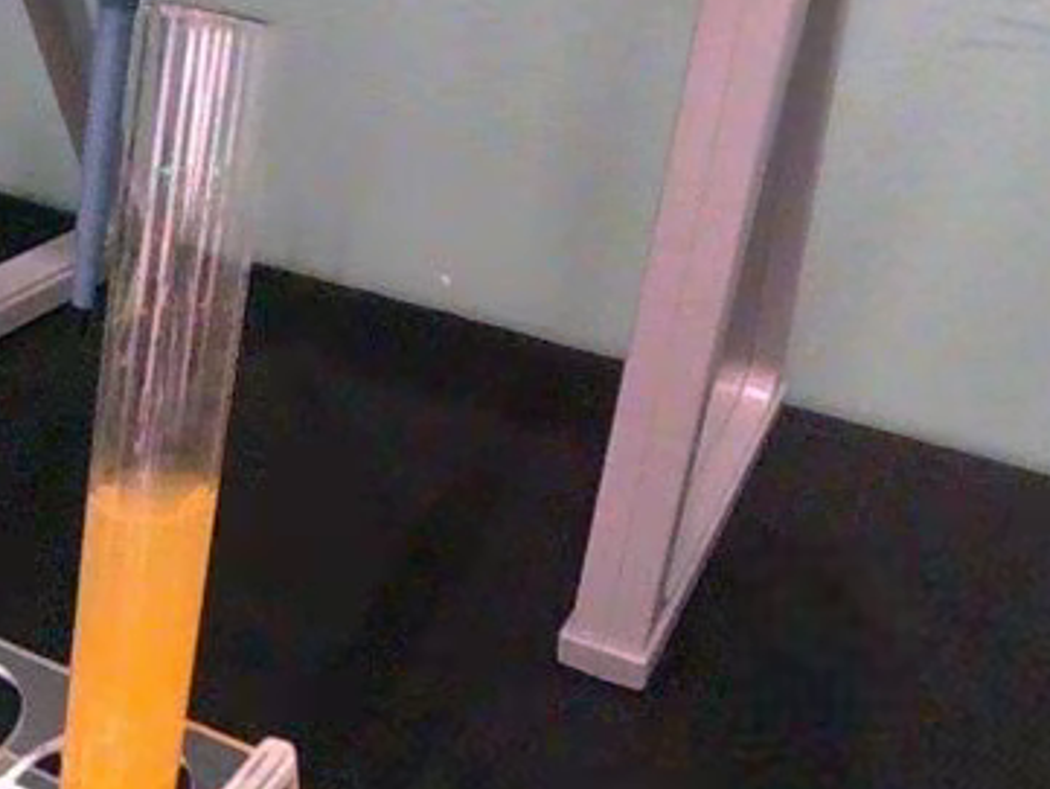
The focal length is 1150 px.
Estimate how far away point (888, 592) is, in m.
0.35
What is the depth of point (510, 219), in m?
0.46
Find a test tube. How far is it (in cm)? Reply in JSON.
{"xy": [181, 240], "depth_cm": 13.8}
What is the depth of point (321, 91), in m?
0.46
